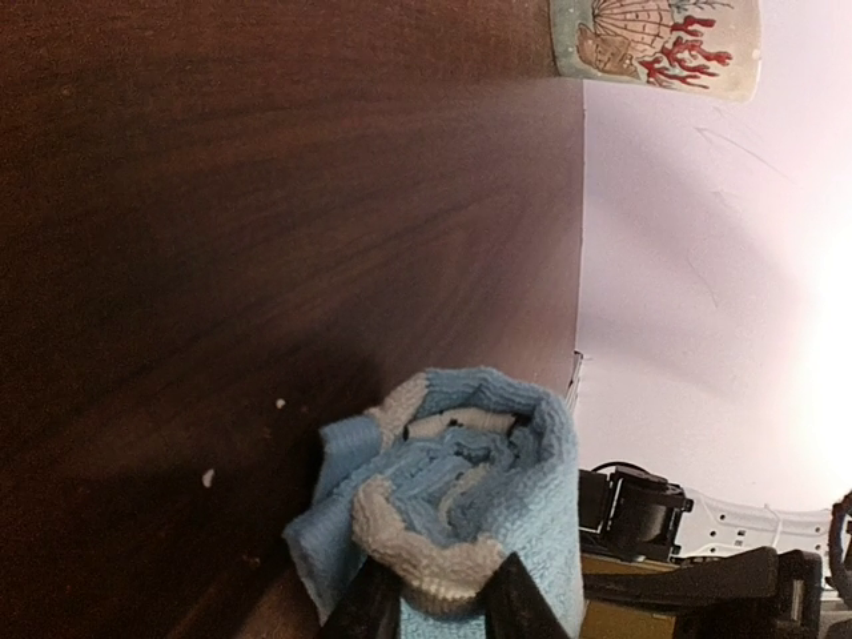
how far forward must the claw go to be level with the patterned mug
Approximately 0.201 metres.
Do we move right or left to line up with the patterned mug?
Right.
